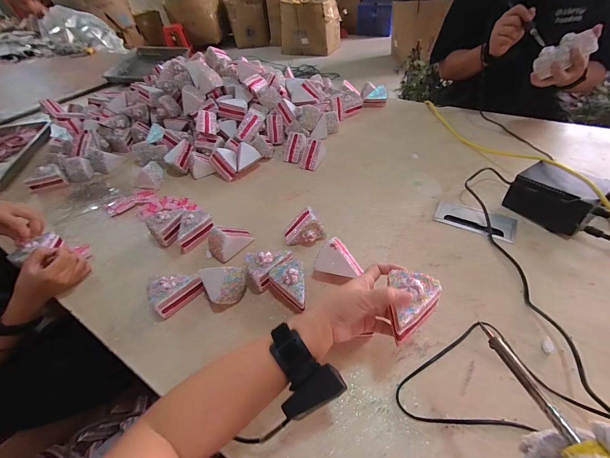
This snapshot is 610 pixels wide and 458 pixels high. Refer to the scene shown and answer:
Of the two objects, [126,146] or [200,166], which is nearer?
[200,166]

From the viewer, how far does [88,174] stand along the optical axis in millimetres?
797

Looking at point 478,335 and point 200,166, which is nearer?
point 478,335

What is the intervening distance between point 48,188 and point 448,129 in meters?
1.18

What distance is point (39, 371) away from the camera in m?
0.58

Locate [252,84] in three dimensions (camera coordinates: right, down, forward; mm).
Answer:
(-170, -471, 895)

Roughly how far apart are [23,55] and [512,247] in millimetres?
2757

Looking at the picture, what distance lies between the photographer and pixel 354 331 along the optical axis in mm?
353

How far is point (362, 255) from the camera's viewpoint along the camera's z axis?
0.56m

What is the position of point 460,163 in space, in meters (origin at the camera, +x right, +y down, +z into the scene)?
(0.428, -0.179, 0.755)

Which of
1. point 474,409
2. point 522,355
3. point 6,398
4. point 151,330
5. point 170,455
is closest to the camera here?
point 170,455

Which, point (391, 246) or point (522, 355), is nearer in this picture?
point (522, 355)

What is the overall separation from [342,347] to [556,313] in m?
0.36

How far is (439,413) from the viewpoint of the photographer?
37.5cm

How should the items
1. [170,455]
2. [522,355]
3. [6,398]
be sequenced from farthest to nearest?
[6,398] > [522,355] > [170,455]

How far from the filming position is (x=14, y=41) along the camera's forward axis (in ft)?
5.77

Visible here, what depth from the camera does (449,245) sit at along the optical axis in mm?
564

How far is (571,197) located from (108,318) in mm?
908

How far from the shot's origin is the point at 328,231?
612 mm

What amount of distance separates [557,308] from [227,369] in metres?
0.53

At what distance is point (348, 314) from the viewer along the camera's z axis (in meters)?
0.32

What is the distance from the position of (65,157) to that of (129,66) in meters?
0.92

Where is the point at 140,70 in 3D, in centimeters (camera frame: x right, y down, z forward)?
(-87.7, -84.6, 146.3)
